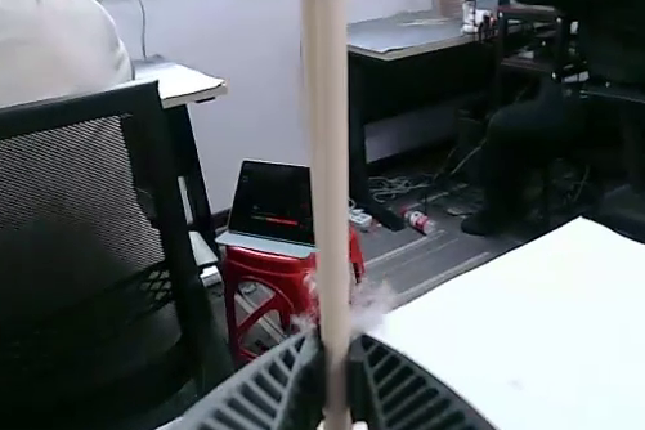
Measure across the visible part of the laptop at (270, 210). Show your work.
True size: about 21.3 cm
Opposite edges: (264, 252), (278, 164)
Size in pixels = sqrt((278 - 264)^2 + (252 - 164)^2) = 89 px
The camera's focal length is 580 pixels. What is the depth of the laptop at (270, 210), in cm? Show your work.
Depth = focal length * true size / size in pixels = 580 * 21.3 / 89 = 138.8 cm
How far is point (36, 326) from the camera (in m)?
0.716
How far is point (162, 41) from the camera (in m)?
1.909
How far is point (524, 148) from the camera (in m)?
1.933
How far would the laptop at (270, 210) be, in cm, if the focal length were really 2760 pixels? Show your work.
Depth = focal length * true size / size in pixels = 2760 * 21.3 / 89 = 660.5 cm
